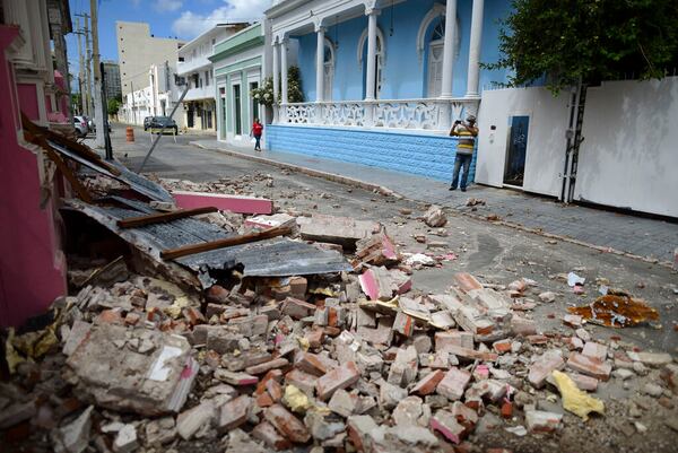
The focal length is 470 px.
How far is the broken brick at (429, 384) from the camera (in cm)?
309.3
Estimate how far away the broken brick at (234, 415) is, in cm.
274.8
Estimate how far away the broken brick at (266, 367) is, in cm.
314.8
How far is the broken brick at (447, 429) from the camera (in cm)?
274.4
